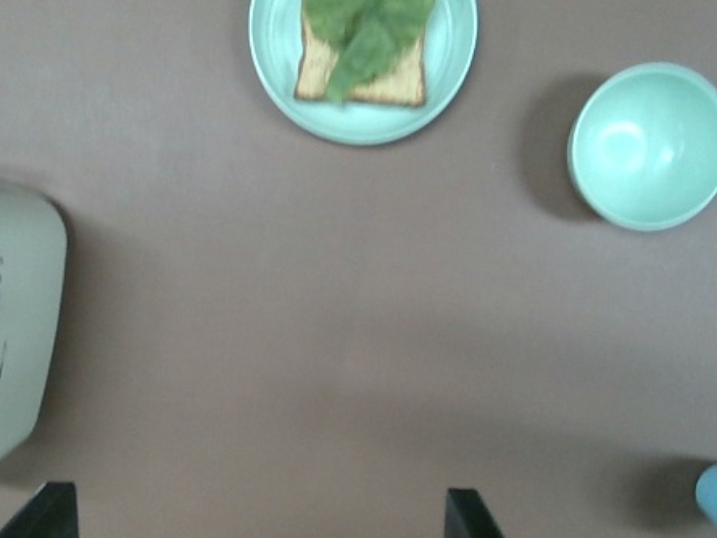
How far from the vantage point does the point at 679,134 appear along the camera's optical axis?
59.0 centimetres

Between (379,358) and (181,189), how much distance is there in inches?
9.71

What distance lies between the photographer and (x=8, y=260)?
0.443 metres

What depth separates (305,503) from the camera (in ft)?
1.992

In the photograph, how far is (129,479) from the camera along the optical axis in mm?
591

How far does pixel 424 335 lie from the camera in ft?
1.980

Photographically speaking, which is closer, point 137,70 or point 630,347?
point 137,70

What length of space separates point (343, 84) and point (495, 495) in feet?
1.371

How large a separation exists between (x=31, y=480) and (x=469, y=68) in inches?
22.78

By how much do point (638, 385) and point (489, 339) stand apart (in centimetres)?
15.4

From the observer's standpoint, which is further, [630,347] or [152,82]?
[630,347]

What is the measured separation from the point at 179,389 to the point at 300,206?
0.690 feet

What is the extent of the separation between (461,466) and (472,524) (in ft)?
1.680

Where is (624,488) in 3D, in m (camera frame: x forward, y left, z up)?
(0.632, -0.261, -0.217)

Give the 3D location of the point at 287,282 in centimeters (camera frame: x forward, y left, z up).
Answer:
(58.9, 6.8, -1.3)

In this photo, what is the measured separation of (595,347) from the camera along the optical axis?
2.028 feet

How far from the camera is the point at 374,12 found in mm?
550

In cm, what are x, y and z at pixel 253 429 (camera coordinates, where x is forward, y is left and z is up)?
(59.7, 10.2, -15.6)

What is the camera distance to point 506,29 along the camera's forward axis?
0.589 metres

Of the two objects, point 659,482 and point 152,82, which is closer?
point 152,82

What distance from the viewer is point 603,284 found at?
614mm
